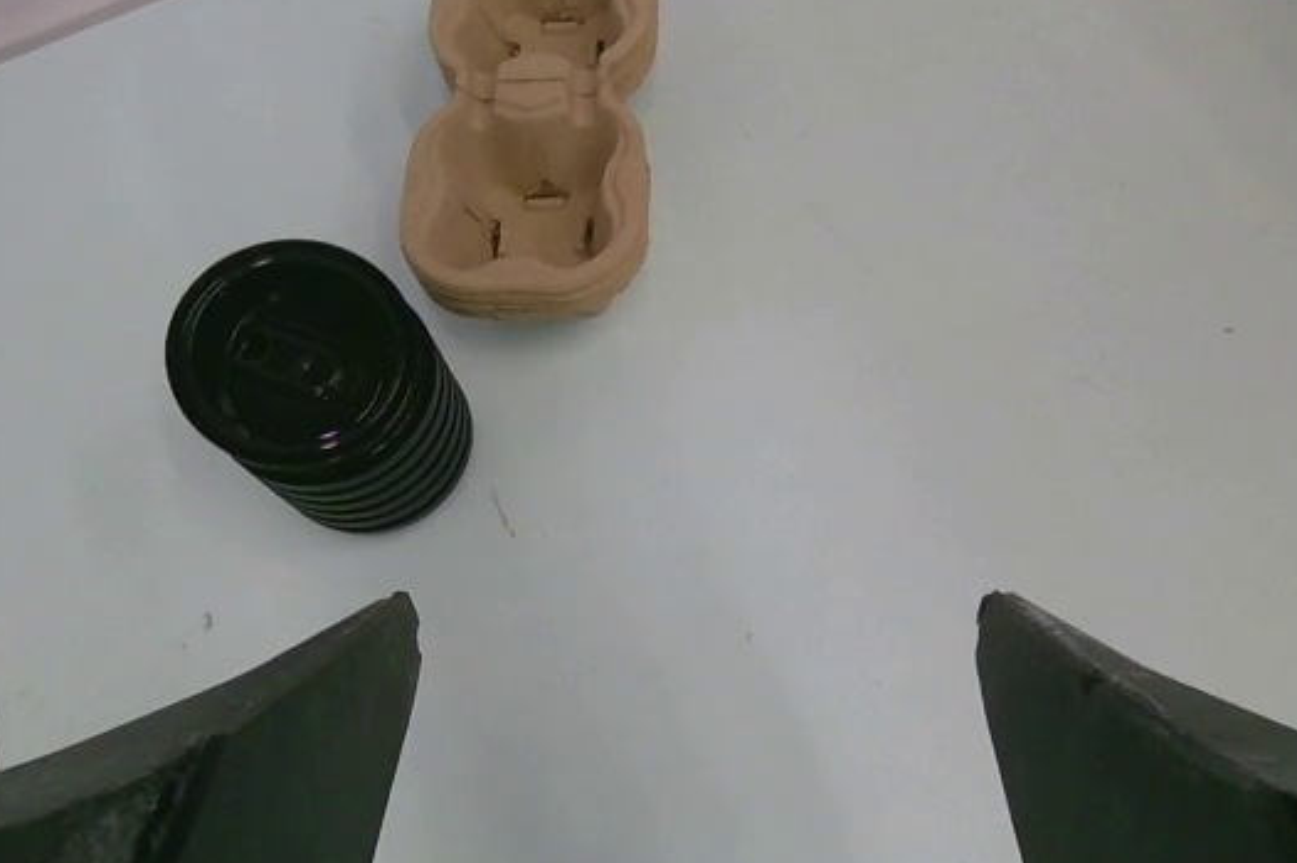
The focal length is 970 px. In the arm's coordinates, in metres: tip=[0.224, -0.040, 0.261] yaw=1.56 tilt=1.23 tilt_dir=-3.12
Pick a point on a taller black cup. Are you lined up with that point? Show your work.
Taller black cup: pixel (304, 363)
Where the gripper would land if lowered vertically: (760, 763)
Offset right in the image ≈ -0.169 m
Offset up in the image ≈ 0.144 m
Image right, in the arm's axes = (cos(yaw), sin(yaw)) = (cos(1.56), sin(1.56)) = (0.011, 1.000)
Image up, in the arm's axes = (-sin(yaw), cos(yaw)) = (-1.000, 0.011)
Move = offset right × image right + offset up × image up = -0.169 × (0.011, 1.000) + 0.144 × (-1.000, 0.011) = (-0.146, -0.167) m
Target = tip + move = (0.224, -0.040) + (-0.146, -0.167) = (0.078, -0.207) m
Distance to move = √((-0.146)² + (-0.167)²) = 0.222 m
Lined up (within 0.02 m)? 0.222 ≥ 0.02, so no
